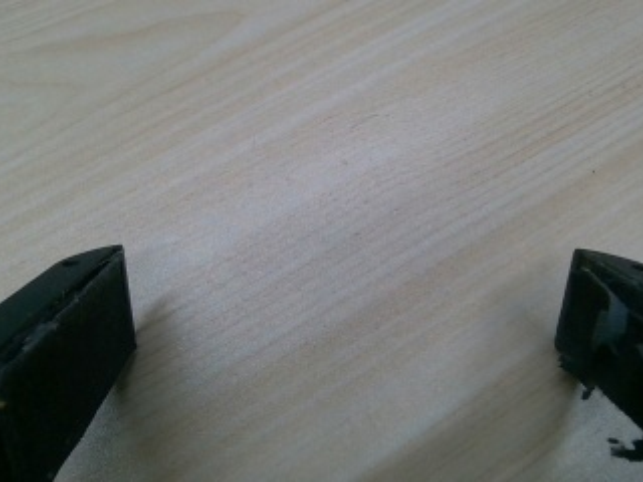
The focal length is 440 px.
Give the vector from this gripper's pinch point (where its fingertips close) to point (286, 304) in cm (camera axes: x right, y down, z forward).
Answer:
(-1.4, 0.8, -1.5)

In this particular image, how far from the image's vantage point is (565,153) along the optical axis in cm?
12.0

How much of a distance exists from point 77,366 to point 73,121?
0.082 metres

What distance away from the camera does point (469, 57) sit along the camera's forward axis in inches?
5.34

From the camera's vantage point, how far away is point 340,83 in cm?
12.9

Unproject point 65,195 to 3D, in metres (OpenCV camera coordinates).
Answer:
(-0.067, -0.012, 0.110)

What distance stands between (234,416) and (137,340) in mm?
27

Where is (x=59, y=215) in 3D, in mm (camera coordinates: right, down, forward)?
(-66, -6, 107)

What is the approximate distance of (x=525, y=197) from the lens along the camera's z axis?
0.113m

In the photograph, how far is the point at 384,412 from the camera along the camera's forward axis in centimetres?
8.8

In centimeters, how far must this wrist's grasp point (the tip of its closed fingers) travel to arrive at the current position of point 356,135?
3.7

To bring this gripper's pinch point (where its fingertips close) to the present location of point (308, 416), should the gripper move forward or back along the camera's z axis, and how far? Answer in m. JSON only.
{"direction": "back", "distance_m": 0.026}

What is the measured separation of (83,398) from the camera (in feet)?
0.225

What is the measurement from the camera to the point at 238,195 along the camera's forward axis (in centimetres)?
11.1

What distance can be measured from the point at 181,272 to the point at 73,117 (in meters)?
0.061

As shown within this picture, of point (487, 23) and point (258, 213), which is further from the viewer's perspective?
point (487, 23)

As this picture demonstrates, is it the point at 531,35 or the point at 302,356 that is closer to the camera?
the point at 302,356

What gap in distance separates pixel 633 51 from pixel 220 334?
0.151 m

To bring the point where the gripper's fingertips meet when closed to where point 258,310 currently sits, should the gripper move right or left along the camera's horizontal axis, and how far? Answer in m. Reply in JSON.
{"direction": "left", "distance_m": 0.020}

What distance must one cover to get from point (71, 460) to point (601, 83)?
16.8 cm

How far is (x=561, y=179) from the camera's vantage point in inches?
4.56

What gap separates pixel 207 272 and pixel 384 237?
4.3 centimetres

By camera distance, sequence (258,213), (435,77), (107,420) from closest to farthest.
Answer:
(107,420) → (258,213) → (435,77)

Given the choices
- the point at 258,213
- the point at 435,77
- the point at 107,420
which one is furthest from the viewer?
the point at 435,77

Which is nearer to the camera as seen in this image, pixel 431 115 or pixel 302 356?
pixel 302 356

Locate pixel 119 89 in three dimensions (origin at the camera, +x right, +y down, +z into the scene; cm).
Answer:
(-6.0, -4.5, 12.6)

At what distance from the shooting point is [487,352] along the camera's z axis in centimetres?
9.5
